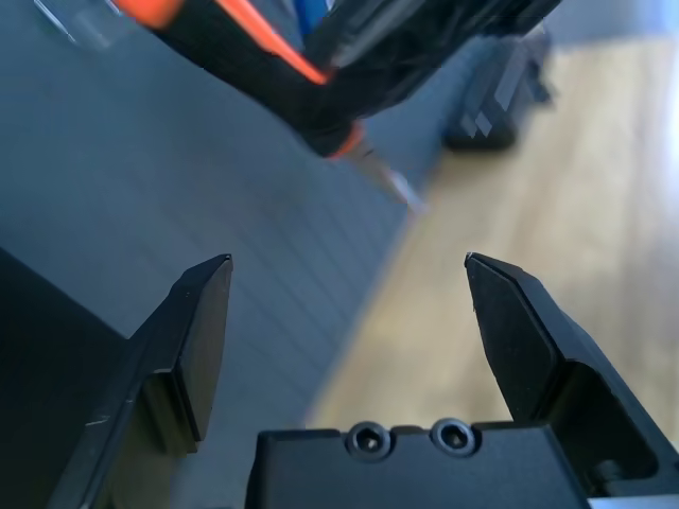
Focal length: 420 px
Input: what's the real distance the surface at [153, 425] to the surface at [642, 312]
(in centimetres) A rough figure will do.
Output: They're about 34 cm apart.
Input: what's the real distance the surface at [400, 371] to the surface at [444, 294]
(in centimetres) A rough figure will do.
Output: They're about 8 cm apart.
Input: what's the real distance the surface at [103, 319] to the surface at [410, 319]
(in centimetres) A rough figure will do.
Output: They're about 25 cm apart.
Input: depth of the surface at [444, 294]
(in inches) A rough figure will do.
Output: The surface at [444, 294] sits about 15 in away.
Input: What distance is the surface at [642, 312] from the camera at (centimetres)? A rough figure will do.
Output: The surface at [642, 312] sits about 30 cm away.
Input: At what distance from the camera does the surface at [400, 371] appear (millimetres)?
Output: It's about 345 mm away.
